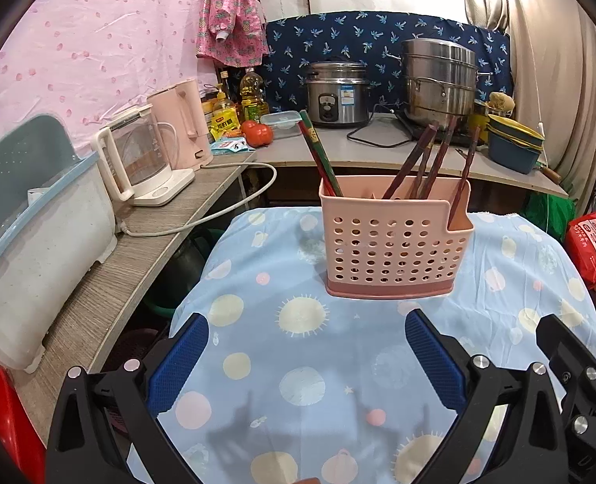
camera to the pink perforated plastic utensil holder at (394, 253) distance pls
roughly 25.8 cm
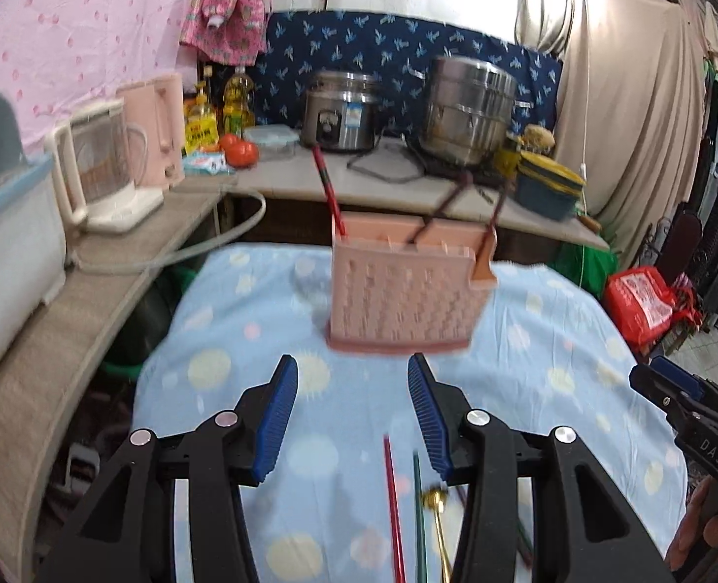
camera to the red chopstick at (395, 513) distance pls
roughly 21.6 cm
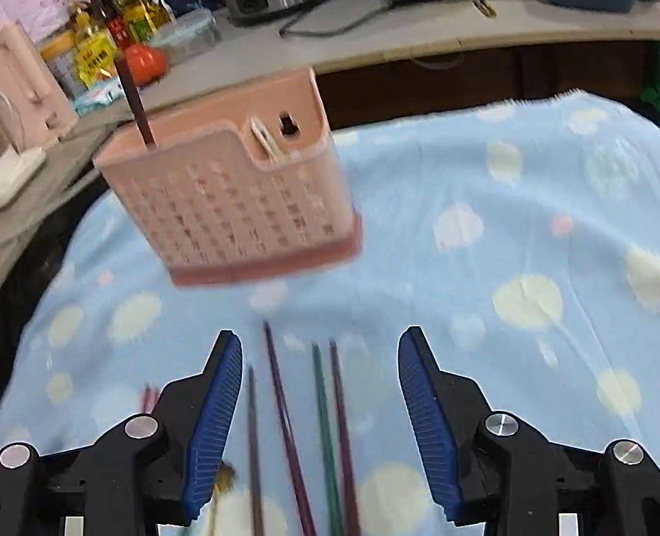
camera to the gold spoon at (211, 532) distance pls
roughly 24.0 cm
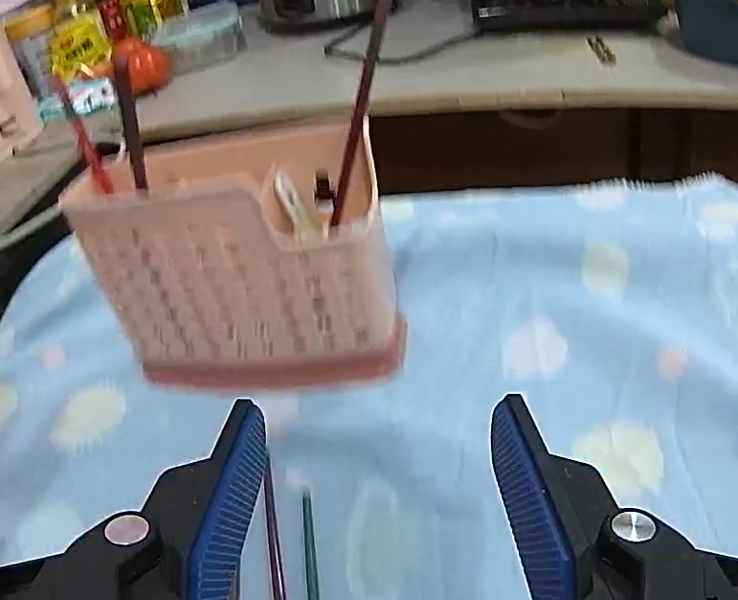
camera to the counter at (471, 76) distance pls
roughly 65.6 cm
